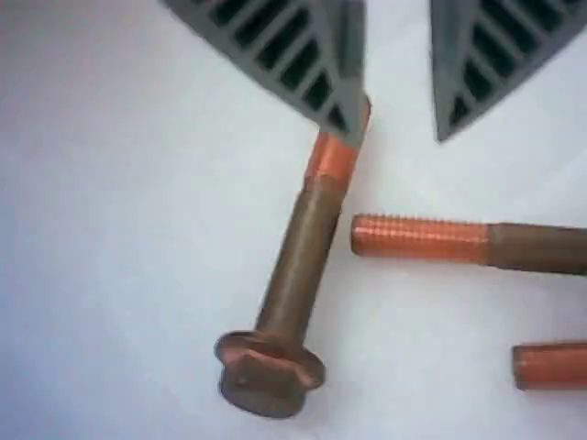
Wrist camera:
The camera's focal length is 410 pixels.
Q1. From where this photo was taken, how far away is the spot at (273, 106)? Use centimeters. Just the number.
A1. 19.6

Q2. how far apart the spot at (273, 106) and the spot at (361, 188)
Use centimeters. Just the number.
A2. 5.8

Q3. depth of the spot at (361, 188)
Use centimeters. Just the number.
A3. 20.6

